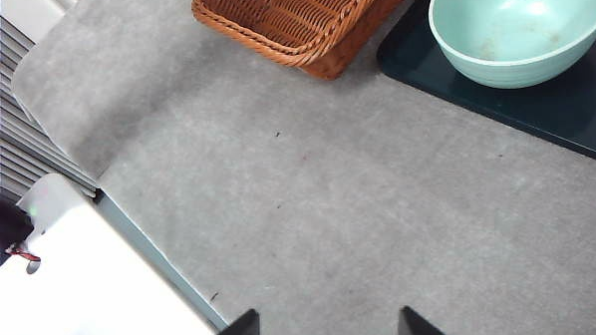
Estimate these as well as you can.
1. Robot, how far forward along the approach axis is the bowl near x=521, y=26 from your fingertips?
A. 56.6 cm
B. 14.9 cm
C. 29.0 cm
C
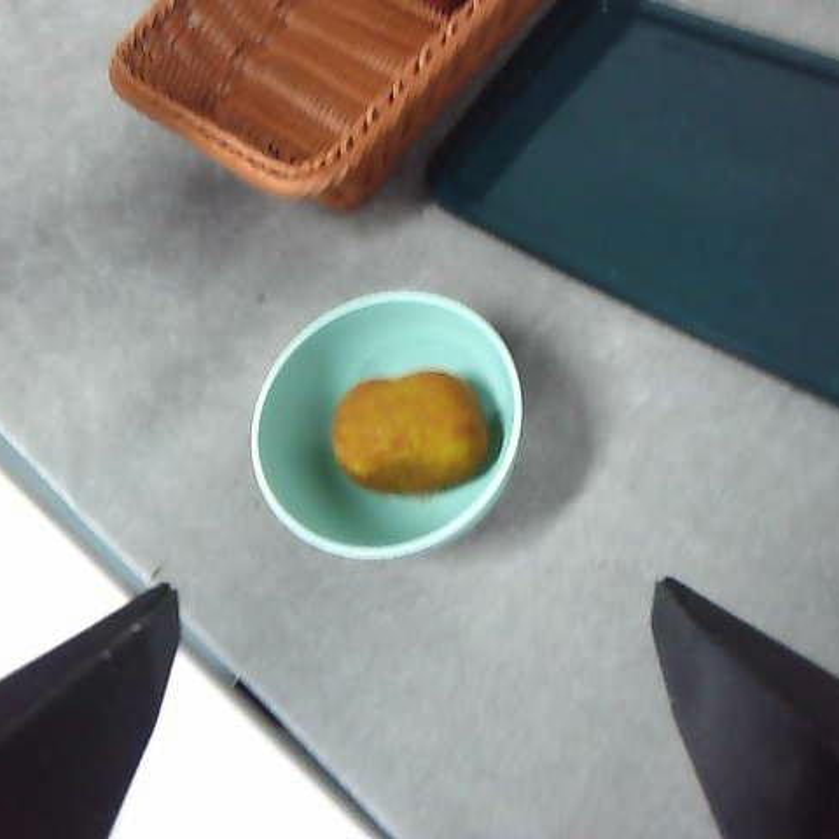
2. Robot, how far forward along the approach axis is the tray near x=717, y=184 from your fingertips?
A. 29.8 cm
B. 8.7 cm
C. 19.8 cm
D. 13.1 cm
A
